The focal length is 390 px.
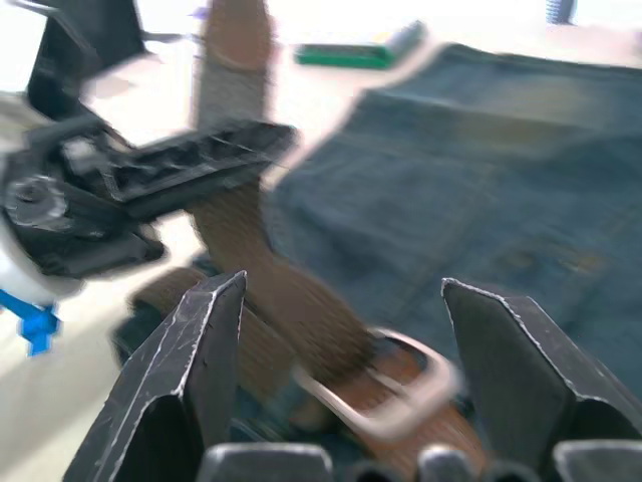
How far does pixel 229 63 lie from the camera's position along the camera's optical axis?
158 mm

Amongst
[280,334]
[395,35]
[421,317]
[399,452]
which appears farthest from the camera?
[395,35]

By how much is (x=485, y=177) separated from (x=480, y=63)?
20.5 cm

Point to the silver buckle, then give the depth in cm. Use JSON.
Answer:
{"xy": [401, 387], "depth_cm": 15.8}

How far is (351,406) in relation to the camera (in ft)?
0.506

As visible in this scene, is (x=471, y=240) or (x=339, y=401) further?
(x=471, y=240)

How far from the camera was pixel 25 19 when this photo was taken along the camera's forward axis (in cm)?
14.5

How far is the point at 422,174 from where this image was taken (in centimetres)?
29.9

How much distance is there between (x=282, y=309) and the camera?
0.168 meters

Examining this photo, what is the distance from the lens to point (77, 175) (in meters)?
0.138

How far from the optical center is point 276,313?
0.169 m

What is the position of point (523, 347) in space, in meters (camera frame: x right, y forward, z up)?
(0.036, 0.070, -0.020)

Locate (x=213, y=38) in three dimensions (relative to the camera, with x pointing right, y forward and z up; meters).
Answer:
(-0.043, 0.155, 0.080)

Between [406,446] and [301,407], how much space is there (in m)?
0.046

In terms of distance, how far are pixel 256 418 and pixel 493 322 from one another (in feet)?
0.423

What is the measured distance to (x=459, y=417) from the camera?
0.154 metres

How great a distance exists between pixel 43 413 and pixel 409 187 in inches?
10.50

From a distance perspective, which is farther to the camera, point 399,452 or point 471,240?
point 471,240
